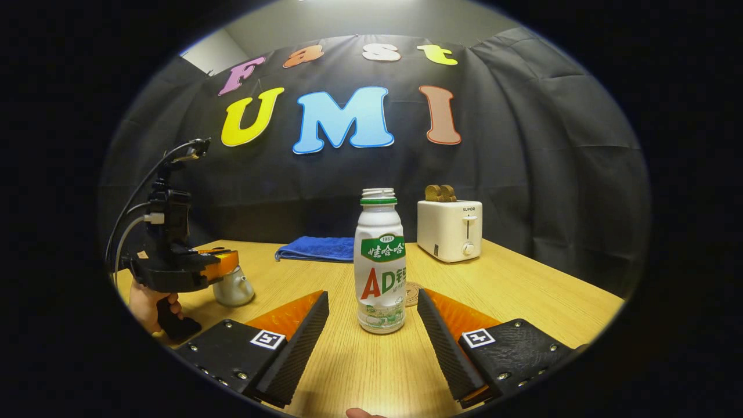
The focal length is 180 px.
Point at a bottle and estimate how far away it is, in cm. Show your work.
Position in the image: (380, 262)
Opposite edges: (353, 261), (406, 260)
Span in pixels = √((406 − 353)² + (261 − 260)²) = 53 px
Physical span ≈ 5.5 cm
Depth = focal length × physical span / span in pixels = 180 × 5.5 / 53 = 18.7 cm
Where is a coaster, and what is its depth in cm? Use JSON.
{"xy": [413, 294], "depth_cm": 29.8}
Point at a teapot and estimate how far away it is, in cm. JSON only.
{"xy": [234, 289], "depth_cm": 21.9}
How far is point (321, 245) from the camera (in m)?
0.52
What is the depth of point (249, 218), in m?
0.63
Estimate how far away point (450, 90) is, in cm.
55.9
